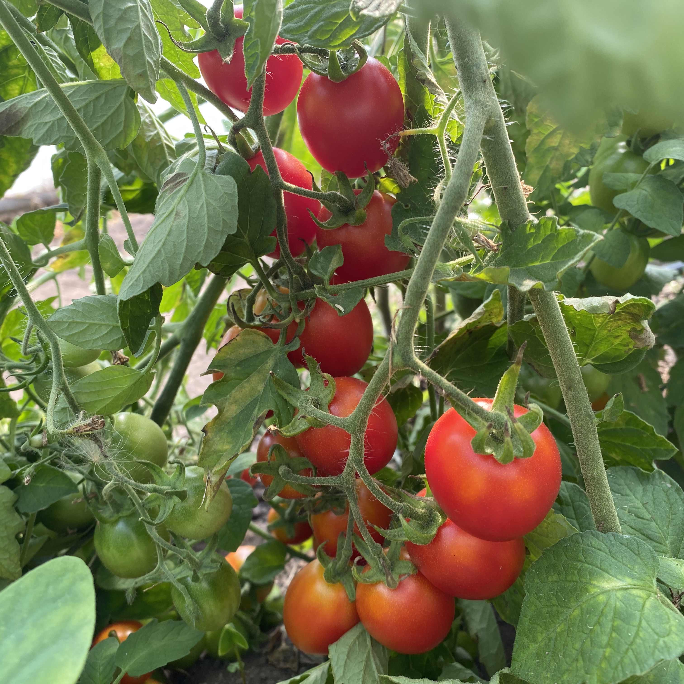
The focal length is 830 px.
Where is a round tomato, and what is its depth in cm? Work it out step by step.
Location: (491, 479)
Edges: (425, 451), (551, 505)
Span in the image = √((551 - 425)² + (505 - 451)²) = 137 px
Real span ≈ 5.2 cm
Depth = focal length · real span / span in the image = 830 · 5.2 / 137 = 31.5 cm
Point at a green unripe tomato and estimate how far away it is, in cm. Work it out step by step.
Location: (612, 164)
Edges: (596, 206), (626, 138)
Span in the image = √((626 - 596)² + (206 - 138)²) = 74 px
Real span ≈ 4.4 cm
Depth = focal length · real span / span in the image = 830 · 4.4 / 74 = 49.4 cm
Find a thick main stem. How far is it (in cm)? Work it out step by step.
Location: (540, 297)
Edges: (458, 22), (614, 531)
Span in the image = √((614 - 458)² + (531 - 22)²) = 532 px
Real span ≈ 20.9 cm
Depth = focal length · real span / span in the image = 830 · 20.9 / 532 = 32.6 cm
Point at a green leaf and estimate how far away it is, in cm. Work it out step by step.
Location: (183, 227)
Edges: (126, 300), (220, 176)
Span in the image = √((220 - 126)² + (300 - 176)²) = 156 px
Real span ≈ 6.1 cm
Depth = focal length · real span / span in the image = 830 · 6.1 / 156 = 32.5 cm
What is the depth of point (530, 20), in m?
0.161
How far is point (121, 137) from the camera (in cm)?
40.3
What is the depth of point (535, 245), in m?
0.306
